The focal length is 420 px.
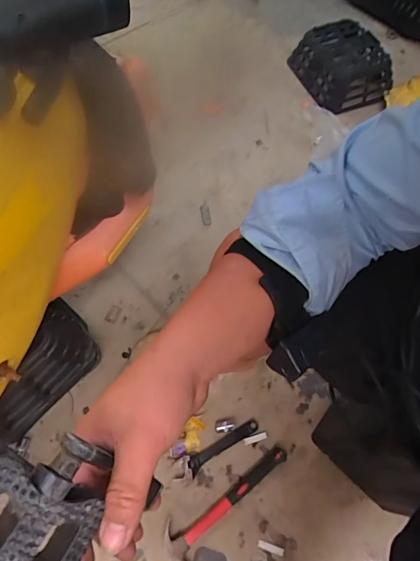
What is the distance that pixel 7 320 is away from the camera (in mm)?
554

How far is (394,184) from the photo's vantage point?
0.339 m

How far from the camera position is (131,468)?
0.825 feet

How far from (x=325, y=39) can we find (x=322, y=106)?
0.965 feet

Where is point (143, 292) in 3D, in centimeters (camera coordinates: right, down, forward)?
(-16.8, 3.1, 104.6)

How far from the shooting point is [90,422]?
0.281 metres

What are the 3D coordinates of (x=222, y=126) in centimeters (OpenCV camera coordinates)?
(4.7, -59.3, 160.6)

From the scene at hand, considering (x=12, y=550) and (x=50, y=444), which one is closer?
(x=12, y=550)

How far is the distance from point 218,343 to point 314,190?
140 millimetres

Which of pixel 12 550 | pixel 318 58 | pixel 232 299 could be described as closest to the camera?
pixel 12 550

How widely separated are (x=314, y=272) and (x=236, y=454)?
0.634m

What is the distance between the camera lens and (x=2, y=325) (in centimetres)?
55.2

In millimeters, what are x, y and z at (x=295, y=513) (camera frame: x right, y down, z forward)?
(168, 453, 811)

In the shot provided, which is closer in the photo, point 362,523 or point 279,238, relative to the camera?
point 279,238

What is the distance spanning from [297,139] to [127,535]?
4.499 feet

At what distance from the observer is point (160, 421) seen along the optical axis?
0.263 metres

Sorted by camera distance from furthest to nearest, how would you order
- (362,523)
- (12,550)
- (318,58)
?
(318,58) > (362,523) > (12,550)

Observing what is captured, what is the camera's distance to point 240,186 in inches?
51.05

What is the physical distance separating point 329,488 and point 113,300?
63.5cm

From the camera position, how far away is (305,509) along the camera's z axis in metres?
0.813

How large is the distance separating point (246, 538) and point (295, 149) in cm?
112.3

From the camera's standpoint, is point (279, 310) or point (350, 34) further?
point (350, 34)

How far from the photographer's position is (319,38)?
1.595m
